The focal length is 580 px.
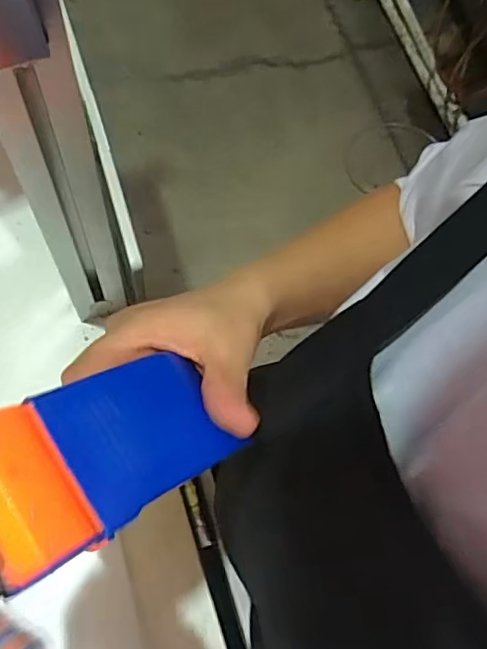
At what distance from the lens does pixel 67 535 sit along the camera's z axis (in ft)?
0.623

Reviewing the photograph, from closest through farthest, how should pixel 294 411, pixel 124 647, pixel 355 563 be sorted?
pixel 355 563 → pixel 294 411 → pixel 124 647

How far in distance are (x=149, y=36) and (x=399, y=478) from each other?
161.4 centimetres

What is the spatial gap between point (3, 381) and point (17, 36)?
0.316 metres

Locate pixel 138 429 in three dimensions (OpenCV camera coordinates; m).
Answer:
(-0.046, 0.045, 0.237)

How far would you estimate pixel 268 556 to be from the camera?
31.1cm

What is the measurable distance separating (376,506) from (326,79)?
1.587m

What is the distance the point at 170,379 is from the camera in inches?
10.46

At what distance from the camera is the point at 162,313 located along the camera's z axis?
0.972ft

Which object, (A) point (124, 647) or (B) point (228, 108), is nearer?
(A) point (124, 647)

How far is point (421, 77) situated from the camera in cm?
166.5

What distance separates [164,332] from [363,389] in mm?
100

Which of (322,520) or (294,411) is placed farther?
(294,411)

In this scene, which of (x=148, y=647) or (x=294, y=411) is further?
(x=148, y=647)

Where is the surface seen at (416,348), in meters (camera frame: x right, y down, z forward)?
(0.074, 0.012, 0.265)

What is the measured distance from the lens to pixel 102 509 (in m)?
0.208

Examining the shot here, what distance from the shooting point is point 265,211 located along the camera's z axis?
1.572 meters

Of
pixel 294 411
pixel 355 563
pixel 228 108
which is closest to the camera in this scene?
pixel 355 563

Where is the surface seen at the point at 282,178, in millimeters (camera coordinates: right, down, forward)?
(90, -384, 1580)

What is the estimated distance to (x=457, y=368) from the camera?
0.825ft

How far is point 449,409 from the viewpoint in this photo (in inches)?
9.86

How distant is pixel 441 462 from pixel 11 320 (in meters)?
0.355

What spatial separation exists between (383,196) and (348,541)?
9.84 inches
